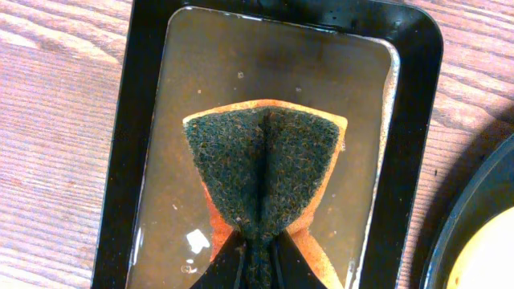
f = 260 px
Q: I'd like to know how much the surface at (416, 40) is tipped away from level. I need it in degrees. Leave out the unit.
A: 87
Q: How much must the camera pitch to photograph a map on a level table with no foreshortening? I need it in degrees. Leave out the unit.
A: 3
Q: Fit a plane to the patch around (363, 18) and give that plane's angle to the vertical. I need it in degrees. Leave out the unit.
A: 7
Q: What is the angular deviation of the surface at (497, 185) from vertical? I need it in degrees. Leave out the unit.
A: 87
